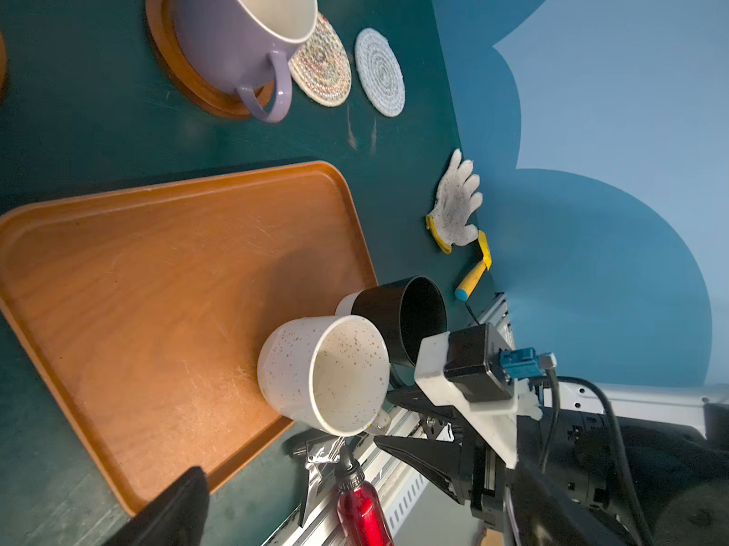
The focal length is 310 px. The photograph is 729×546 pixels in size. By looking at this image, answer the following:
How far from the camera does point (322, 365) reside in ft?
1.02

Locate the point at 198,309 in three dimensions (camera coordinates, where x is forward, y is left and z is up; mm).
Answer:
(248, 137, -29)

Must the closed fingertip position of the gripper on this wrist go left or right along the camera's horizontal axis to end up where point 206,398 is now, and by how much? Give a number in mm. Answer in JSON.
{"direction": "left", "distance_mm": 128}

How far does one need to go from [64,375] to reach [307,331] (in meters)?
0.15

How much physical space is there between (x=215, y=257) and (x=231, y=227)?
0.101ft

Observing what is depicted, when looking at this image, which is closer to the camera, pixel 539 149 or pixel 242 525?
pixel 242 525

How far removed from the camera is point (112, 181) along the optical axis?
0.22 meters

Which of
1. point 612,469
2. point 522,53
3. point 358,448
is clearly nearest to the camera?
point 612,469

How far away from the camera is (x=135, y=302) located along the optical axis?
0.714 ft

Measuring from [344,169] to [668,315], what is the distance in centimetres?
63.9

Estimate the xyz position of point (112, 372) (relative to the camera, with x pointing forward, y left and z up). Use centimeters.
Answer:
(20.2, 17.4, -6.4)

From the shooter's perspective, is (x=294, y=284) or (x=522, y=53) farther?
(x=522, y=53)

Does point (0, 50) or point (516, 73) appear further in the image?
point (516, 73)

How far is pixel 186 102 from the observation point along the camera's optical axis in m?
0.27

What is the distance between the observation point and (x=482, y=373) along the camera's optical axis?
153 mm

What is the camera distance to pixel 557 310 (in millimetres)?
679

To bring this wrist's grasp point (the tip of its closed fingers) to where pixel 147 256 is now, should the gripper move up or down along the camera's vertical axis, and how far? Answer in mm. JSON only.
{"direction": "up", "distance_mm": 69}

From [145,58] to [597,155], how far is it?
0.66 m

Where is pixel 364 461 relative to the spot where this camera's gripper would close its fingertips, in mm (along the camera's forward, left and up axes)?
(277, -3, -163)

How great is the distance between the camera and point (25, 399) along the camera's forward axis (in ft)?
0.57

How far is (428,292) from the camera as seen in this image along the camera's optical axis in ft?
1.10

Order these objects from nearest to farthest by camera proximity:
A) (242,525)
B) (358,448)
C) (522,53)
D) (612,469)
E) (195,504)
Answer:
(195,504) < (612,469) < (242,525) < (358,448) < (522,53)

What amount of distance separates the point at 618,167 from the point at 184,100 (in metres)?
0.66

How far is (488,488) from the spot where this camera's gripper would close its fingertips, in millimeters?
158

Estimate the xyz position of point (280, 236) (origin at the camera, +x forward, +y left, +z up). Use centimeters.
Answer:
(31.3, 8.7, 3.3)

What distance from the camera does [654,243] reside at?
0.55 meters
